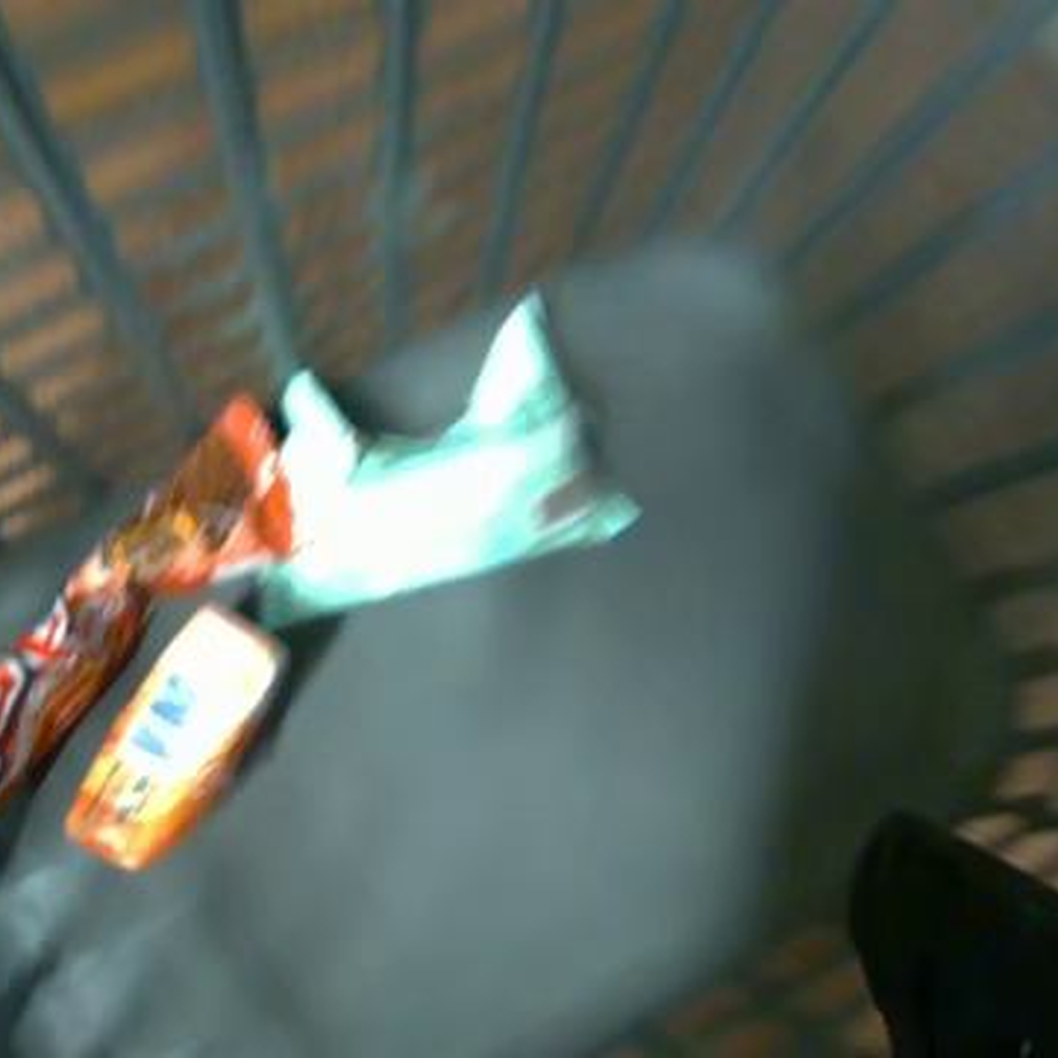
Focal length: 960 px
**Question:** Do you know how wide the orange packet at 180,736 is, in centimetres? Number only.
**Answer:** 3.5

